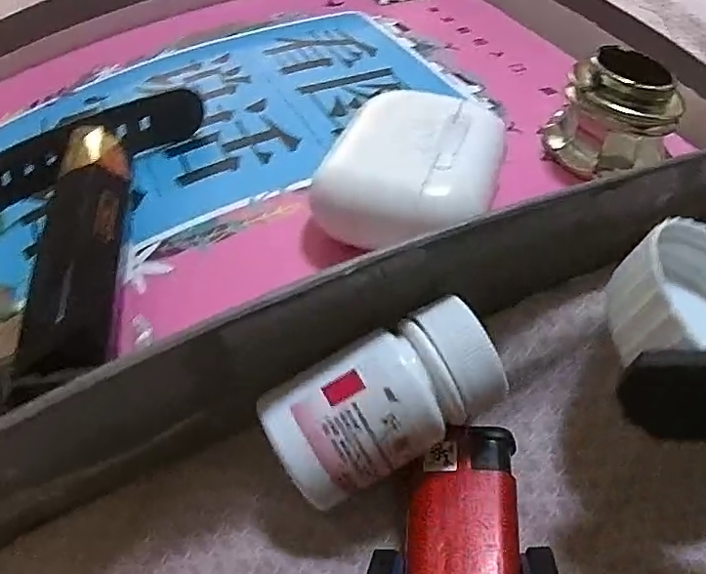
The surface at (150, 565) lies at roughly 10.9 centimetres from the camera.
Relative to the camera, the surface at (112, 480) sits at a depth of 11.5 centimetres.
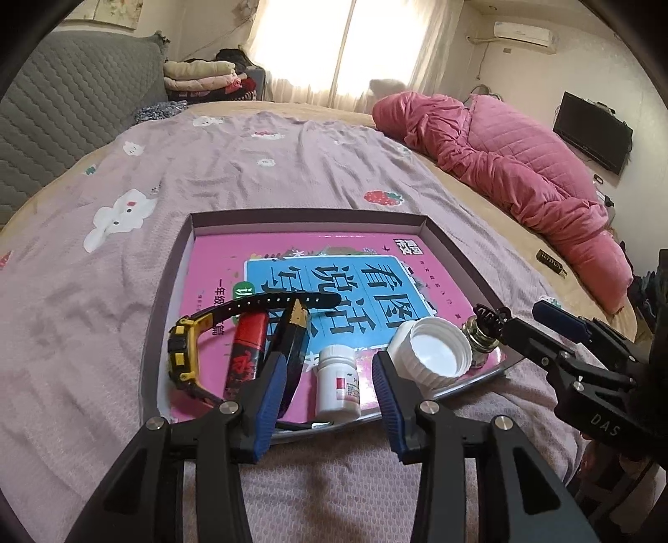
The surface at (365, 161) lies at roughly 53.9 centimetres from the camera.
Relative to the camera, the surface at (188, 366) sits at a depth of 12.2 centimetres.
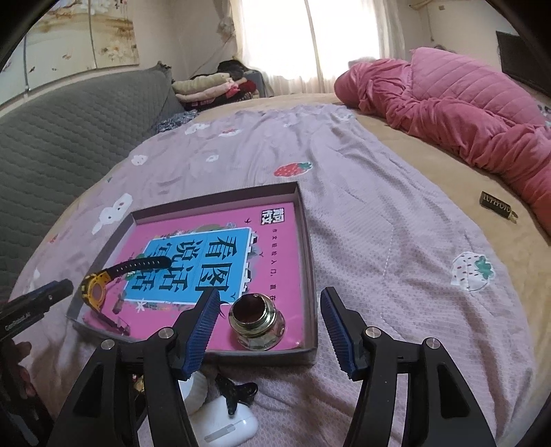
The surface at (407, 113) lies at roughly 49.3 centimetres from the camera.
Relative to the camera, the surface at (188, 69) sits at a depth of 185.5 centimetres.
